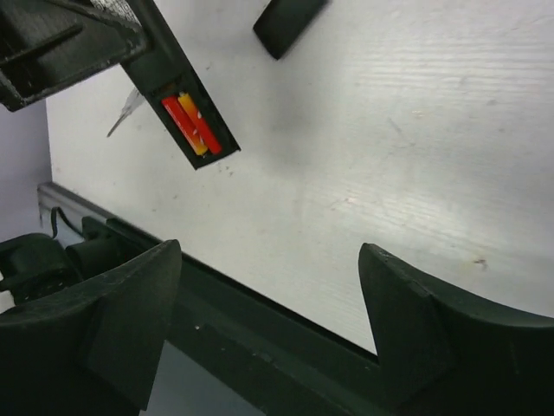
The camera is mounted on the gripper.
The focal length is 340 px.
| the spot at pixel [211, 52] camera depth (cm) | 33.3 |
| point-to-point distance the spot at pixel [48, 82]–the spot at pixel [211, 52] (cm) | 17.2 |
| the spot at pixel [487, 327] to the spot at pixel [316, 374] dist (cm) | 29.6 |
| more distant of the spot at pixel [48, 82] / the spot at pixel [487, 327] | spot at pixel [48, 82] |
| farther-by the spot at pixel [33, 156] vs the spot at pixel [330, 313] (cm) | 34.2 |
